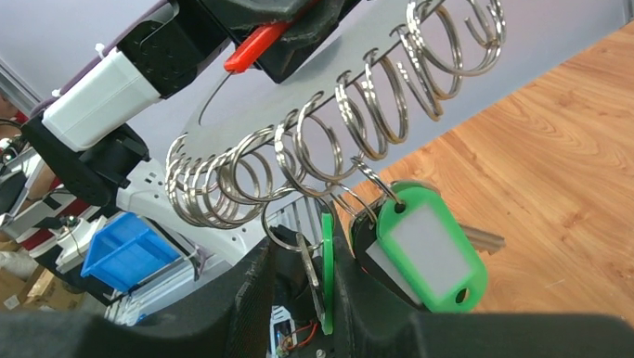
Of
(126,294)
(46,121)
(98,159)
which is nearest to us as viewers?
(46,121)

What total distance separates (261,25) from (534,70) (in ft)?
2.626

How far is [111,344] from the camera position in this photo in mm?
38

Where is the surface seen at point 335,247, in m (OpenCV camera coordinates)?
(0.006, 0.023, 0.133)

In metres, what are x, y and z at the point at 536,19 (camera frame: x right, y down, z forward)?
(0.415, -0.300, 0.757)

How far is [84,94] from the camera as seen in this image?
0.380 metres

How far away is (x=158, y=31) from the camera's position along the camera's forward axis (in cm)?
29.8

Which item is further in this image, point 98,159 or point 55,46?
point 55,46

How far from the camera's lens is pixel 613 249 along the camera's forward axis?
439 millimetres

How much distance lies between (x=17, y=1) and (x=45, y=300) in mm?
3007

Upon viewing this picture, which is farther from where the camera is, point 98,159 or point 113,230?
point 113,230

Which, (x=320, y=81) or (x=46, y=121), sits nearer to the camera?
(x=320, y=81)

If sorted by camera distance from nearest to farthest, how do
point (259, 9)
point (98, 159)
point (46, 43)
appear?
point (259, 9)
point (98, 159)
point (46, 43)

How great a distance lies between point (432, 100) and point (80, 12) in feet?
2.394

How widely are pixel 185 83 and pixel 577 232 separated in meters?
0.470

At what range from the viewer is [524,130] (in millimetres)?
660

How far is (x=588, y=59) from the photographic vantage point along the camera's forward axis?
27.89 inches

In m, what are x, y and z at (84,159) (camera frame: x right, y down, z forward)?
(-0.262, -0.022, 0.448)

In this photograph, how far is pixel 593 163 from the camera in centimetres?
53.9

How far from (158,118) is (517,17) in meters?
0.691

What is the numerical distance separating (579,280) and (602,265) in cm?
3.0

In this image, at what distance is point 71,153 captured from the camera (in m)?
0.440

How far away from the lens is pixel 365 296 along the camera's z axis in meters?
0.088
